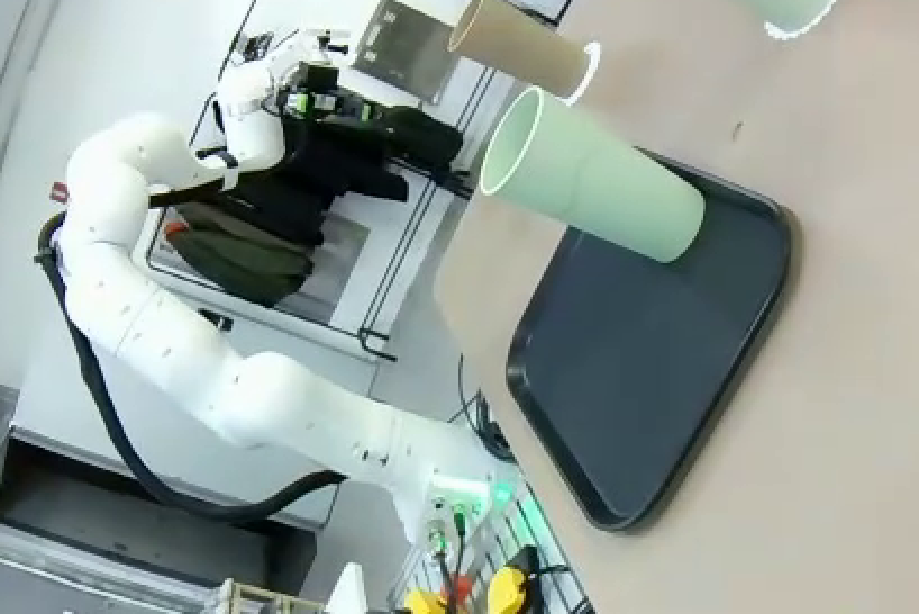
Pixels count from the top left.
Q1. For my lab report, what is the width of the pale green cup at pixel (556, 163)? Measure in mm. Just the number.
A1. 73

Q2. distance camera the pale green cup at pixel (556, 163)
Measure in mm. Just the number.
A2. 541

Q3. How long is the pale green cup at pixel (556, 163) physically? Measure in mm. Just the number.
A3. 171

